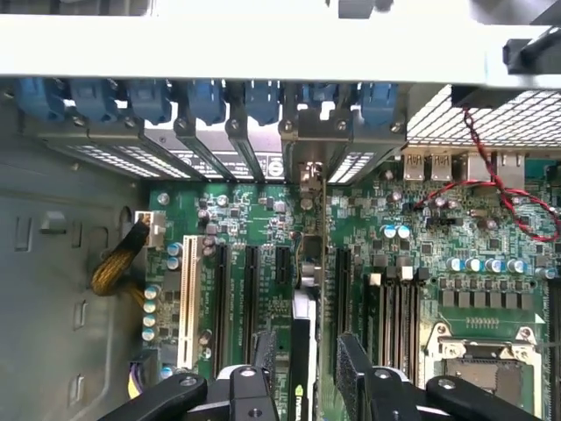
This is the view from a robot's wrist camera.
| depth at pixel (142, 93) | 11.9 centimeters. |
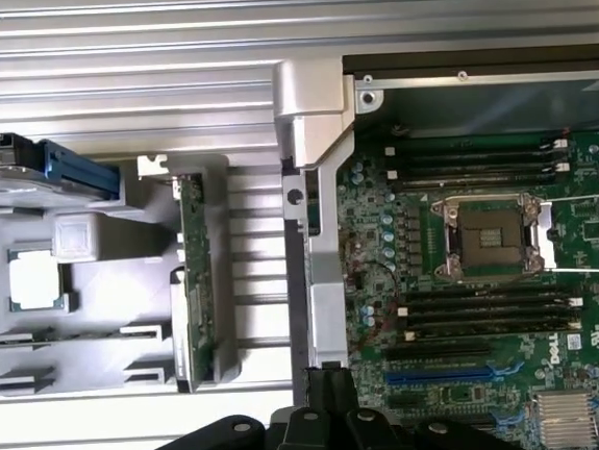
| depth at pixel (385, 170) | 35.5 centimeters. |
